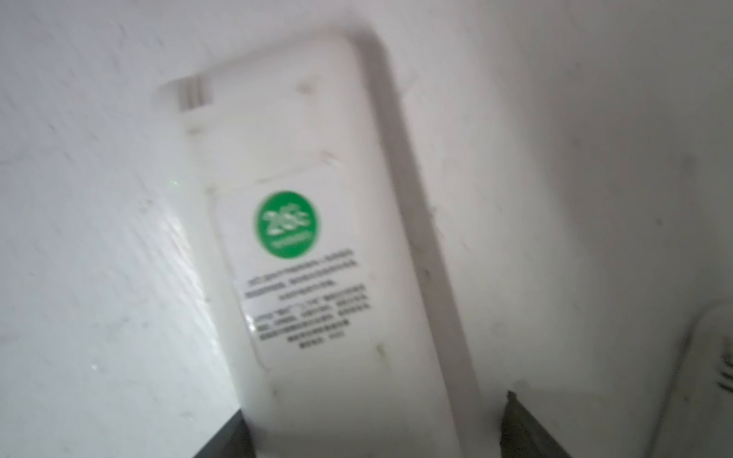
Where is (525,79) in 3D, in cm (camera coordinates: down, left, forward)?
(-3.8, -4.4, 8.4)

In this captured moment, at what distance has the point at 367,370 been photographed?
0.076 metres

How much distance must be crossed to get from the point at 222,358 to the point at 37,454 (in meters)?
0.066

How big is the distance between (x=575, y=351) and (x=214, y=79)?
0.122m

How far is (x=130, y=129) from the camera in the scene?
0.294ft

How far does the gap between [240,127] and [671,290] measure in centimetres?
12.6

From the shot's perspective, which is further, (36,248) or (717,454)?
(36,248)

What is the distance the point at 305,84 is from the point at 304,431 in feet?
0.261

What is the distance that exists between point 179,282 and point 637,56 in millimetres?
141

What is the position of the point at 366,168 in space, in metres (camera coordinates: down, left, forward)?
(-0.014, 0.000, 0.077)

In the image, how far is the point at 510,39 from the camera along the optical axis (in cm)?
8.3

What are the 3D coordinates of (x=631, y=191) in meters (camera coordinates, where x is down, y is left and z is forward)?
(-0.010, -0.076, 0.085)

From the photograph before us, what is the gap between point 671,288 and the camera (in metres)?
0.086

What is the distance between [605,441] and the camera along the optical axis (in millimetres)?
91

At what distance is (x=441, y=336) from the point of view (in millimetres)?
92

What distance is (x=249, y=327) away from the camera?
7.7 cm

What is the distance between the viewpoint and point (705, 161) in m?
0.083

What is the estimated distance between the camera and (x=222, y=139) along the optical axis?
0.076 m

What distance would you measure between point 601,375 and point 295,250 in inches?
3.81
